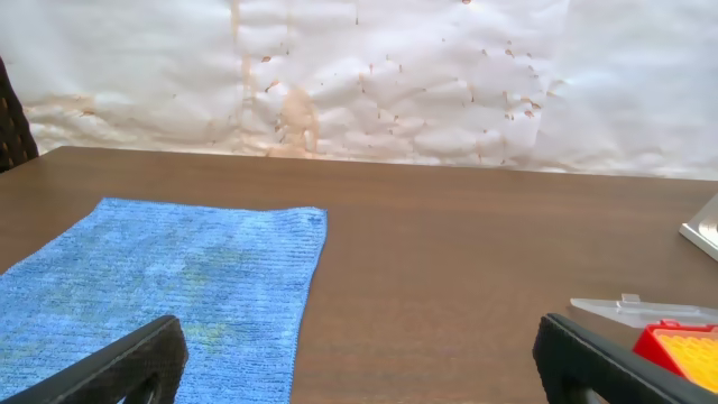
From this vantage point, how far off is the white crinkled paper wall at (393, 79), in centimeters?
56.3cm
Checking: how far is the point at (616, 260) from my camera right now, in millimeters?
406mm
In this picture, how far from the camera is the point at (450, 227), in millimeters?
454mm
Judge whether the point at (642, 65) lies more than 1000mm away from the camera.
no
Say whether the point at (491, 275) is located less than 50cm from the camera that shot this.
yes
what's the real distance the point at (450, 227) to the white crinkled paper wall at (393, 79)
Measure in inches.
10.0in
